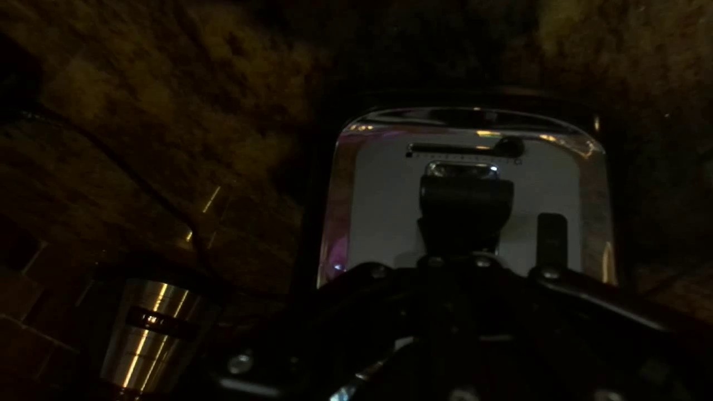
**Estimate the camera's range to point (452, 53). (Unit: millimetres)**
226

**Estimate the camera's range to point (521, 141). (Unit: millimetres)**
193

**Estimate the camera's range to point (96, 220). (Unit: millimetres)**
474

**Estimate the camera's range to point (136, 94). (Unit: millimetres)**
295

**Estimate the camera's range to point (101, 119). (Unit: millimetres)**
324

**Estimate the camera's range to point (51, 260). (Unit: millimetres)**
558

